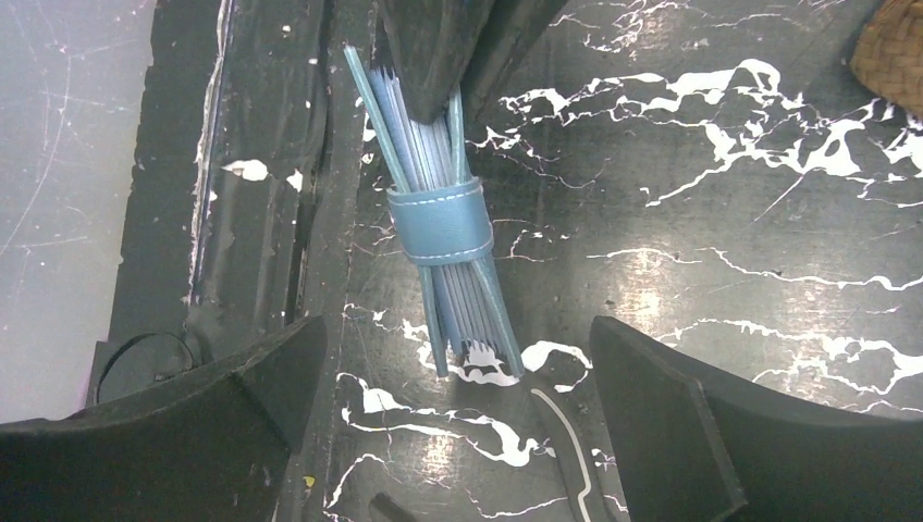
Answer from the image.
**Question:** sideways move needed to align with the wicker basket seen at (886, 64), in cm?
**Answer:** 19.4 centimetres to the right

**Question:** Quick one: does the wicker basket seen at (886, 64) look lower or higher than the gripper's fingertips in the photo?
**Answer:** Higher

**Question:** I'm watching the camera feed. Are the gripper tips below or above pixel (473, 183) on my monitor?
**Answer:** Below

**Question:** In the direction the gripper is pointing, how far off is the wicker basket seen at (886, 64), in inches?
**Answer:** Approximately 4.5 inches

